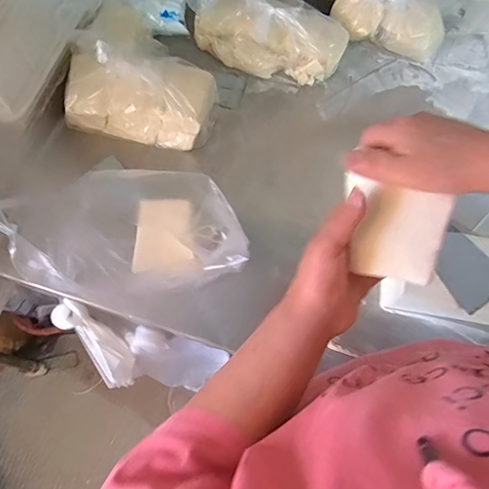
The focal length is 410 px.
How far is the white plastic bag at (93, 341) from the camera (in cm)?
60.2
